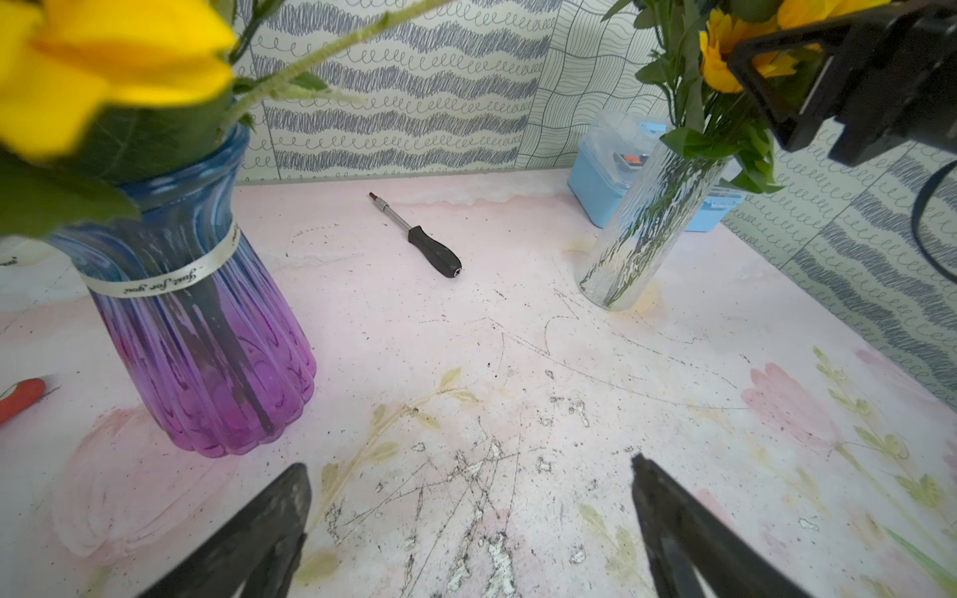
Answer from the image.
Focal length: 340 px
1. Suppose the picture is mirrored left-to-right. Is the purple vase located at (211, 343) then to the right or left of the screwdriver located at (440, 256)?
right
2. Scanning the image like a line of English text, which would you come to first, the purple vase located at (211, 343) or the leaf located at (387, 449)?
the purple vase
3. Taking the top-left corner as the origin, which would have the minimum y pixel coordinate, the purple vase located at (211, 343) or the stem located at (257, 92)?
the stem
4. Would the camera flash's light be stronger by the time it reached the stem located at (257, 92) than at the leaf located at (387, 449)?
yes
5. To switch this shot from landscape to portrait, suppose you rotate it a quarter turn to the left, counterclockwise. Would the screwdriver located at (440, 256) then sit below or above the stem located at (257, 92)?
above
